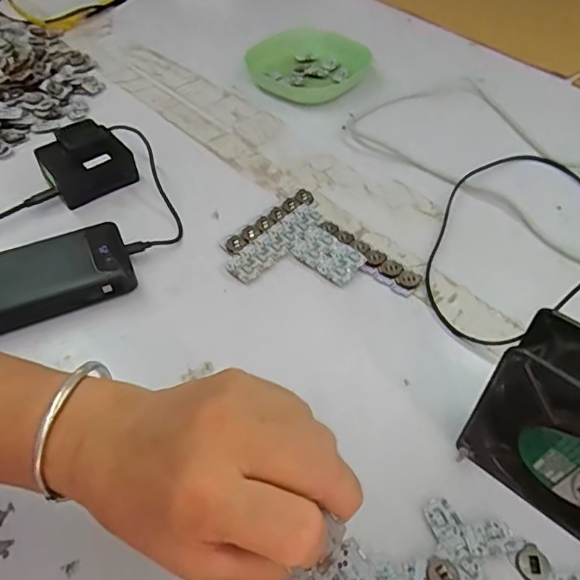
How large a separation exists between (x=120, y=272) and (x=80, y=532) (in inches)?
7.67

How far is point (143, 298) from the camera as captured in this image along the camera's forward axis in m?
0.442

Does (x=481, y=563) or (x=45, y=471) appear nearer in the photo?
(x=45, y=471)

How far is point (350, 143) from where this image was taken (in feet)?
1.923

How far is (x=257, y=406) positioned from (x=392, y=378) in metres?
0.206

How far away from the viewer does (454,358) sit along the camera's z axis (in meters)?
0.402

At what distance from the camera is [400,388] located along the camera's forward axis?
0.392 metres

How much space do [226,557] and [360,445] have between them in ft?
0.586

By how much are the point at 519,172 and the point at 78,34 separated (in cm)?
64.8

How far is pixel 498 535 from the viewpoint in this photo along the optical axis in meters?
0.314

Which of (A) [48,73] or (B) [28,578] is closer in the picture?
(B) [28,578]

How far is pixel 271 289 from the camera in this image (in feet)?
1.468

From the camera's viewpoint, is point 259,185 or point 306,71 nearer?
point 259,185

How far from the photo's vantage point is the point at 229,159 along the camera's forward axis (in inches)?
22.55

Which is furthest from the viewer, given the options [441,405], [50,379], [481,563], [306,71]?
[306,71]

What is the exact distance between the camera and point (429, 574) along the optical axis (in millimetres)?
297

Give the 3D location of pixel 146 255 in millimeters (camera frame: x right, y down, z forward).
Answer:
(-127, -30, 469)

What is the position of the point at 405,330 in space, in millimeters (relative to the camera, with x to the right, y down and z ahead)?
(92, 32, 422)

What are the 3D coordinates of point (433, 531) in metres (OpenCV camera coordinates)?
(0.086, 0.145, 0.319)

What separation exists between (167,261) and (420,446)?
0.261 meters

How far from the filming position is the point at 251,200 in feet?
1.691

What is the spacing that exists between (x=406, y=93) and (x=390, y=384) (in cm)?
40.4

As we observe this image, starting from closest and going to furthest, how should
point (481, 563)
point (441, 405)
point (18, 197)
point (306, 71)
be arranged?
1. point (481, 563)
2. point (441, 405)
3. point (18, 197)
4. point (306, 71)
